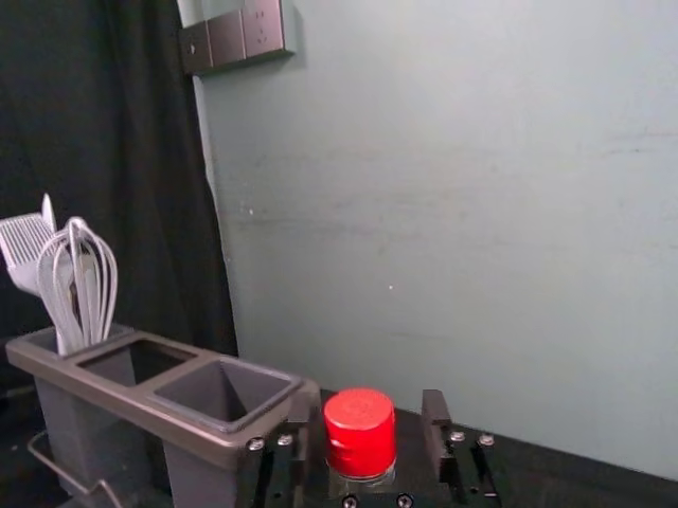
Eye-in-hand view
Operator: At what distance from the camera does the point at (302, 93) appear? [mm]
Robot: 778 millimetres
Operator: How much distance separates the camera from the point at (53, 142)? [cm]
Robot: 75.3 centimetres
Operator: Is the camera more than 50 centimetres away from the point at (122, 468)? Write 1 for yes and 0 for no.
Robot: 0
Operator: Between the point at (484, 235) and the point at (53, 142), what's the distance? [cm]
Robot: 77.9 centimetres
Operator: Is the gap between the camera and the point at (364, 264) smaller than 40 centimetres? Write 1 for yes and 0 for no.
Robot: 0
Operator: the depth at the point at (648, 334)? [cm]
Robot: 58.7 centimetres
